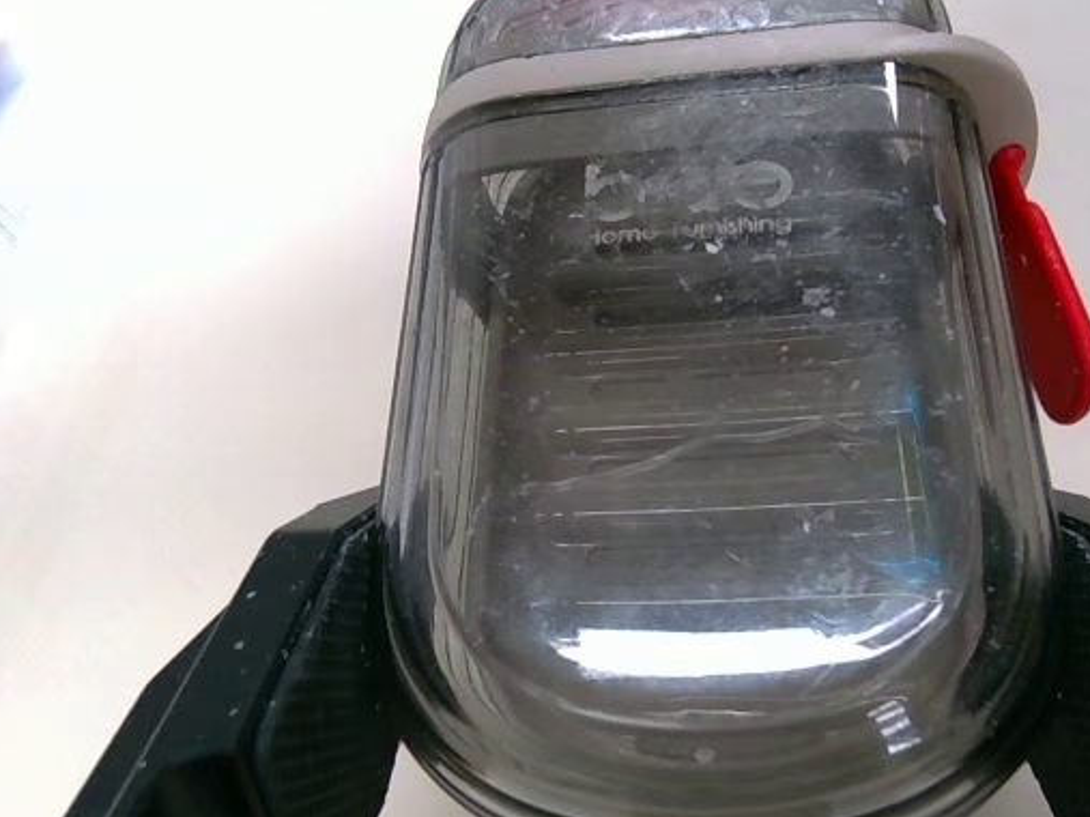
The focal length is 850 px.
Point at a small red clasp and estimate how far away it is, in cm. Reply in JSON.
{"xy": [1045, 291], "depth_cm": 9.2}
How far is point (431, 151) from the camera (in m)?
0.097
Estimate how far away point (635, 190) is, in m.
0.088
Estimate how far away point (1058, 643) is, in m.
0.076
